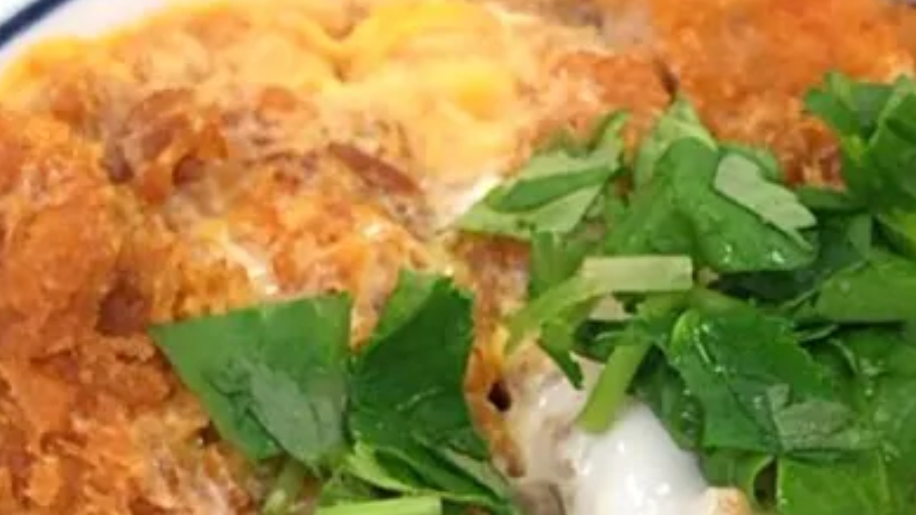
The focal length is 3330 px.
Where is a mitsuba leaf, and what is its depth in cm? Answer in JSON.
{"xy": [422, 400], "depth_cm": 25.4}
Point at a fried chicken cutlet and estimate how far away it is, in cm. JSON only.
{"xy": [62, 400], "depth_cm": 24.4}
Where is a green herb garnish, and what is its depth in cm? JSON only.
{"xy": [834, 323], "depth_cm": 25.8}
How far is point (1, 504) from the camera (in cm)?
24.1
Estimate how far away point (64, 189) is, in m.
0.247
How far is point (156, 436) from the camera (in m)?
0.250
